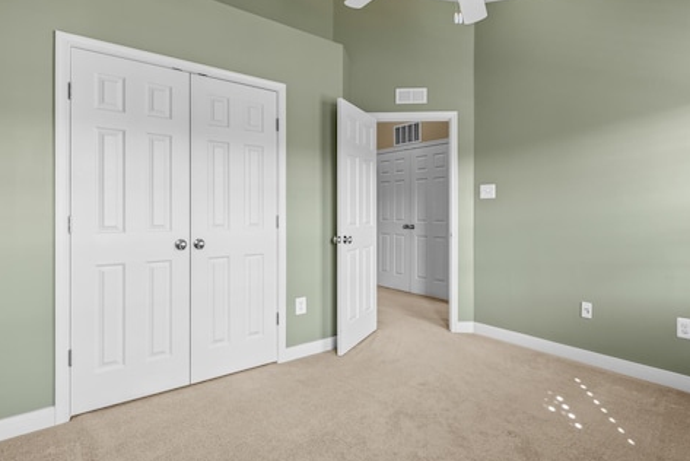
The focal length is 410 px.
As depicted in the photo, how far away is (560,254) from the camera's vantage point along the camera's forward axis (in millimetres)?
3102

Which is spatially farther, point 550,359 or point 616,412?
point 550,359

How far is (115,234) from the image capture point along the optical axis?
2488mm

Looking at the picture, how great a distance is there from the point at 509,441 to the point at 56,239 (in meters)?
2.52

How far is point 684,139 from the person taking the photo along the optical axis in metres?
2.39

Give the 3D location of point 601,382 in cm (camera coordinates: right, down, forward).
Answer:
(170, 101, 257)

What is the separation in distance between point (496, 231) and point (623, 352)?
4.36 feet

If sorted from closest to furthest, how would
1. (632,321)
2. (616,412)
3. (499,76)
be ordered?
(616,412) → (632,321) → (499,76)

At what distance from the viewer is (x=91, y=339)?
244cm

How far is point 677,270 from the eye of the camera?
2.46m

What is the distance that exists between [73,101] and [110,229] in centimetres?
70

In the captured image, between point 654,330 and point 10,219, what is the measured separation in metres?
3.80

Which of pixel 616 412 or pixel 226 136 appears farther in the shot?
pixel 226 136

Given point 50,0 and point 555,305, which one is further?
point 555,305

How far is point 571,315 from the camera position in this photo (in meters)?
3.04

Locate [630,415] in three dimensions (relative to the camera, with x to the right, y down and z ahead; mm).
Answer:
(1590, 1027, 2139)

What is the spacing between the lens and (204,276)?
2.79 metres

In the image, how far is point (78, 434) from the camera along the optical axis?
2.25 m

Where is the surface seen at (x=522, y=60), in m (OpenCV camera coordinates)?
(1.50, -1.43, 3.27)

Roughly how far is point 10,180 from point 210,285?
3.75 feet

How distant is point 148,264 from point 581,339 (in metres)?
3.05

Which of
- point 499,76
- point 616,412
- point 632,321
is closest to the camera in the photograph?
point 616,412

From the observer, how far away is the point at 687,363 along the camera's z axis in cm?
242
